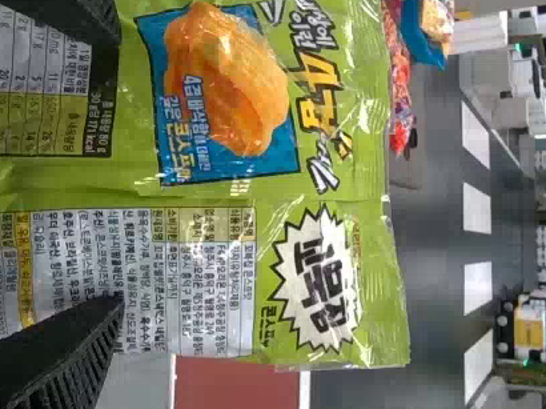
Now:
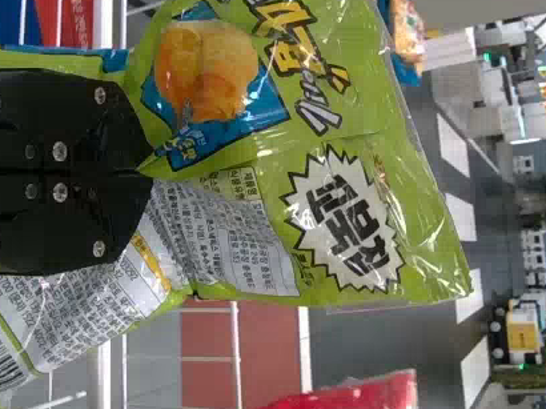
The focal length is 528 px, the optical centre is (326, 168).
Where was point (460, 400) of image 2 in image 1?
[460, 390]
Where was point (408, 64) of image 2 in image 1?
[434, 44]
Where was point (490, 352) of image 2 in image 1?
[495, 345]
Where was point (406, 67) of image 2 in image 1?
[433, 47]
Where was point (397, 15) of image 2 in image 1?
out of view
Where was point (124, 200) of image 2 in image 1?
moved
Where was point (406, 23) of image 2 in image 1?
out of view
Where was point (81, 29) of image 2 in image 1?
out of view
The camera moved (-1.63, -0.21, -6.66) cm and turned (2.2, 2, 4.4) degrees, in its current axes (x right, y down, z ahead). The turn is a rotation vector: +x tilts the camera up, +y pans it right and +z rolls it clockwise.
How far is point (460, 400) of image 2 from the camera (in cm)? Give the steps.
In image 1: (460, 390)
Lens distortion: small
Without the rotation = (460, 390) rotated by (-2.2, -2, -4.4) degrees = (460, 402)
Disparity in y = 402 − 400 = 2 px, too small to triangulate
Depth ≈ 524.6 cm
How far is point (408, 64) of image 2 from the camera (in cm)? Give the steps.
In image 1: (434, 44)
Lens distortion: small
Without the rotation = (434, 44) rotated by (-2.2, -2, -4.4) degrees = (405, 59)
Disparity in y = 59 − 64 = -5 px, too small to triangulate
Depth ≈ 152.0 cm
